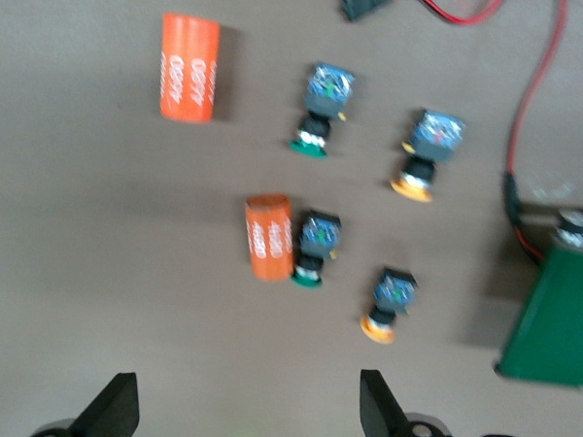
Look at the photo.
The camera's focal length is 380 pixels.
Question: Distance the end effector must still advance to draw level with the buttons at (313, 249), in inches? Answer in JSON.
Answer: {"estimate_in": 9.0}

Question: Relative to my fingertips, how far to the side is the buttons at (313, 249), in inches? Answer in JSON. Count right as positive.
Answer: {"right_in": 1.9}

